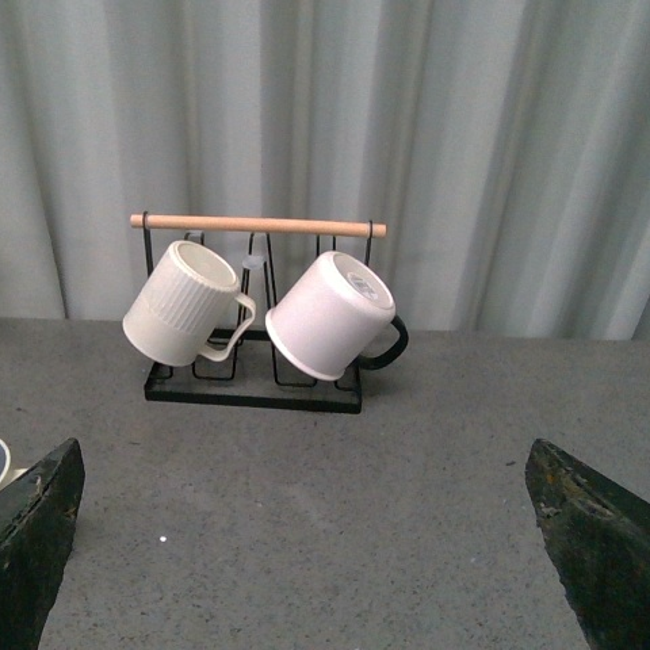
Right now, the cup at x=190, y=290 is 39 cm from the gripper tips.
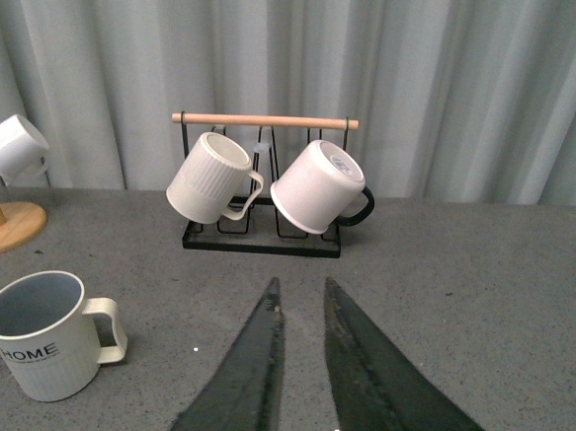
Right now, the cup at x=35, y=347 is 31 cm from the gripper tips.
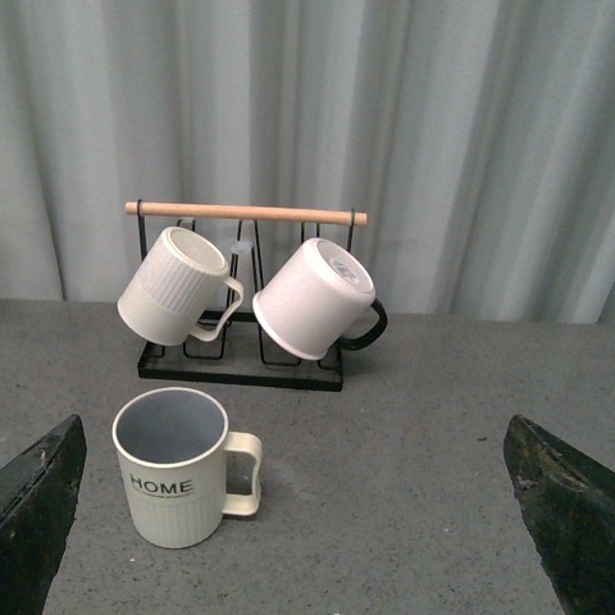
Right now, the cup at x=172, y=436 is 35 cm from the gripper tips.
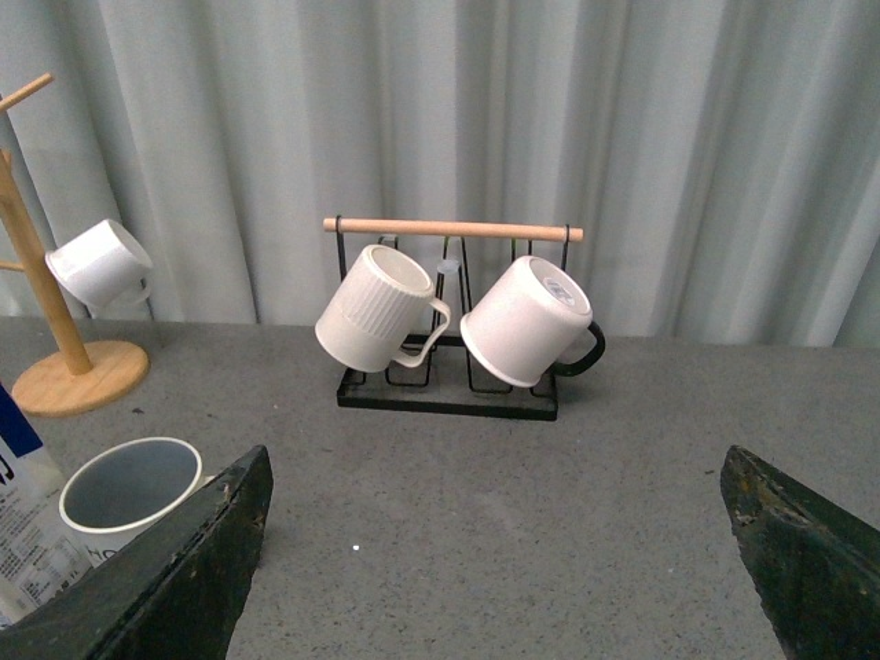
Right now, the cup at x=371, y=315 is 40 cm from the gripper tips.
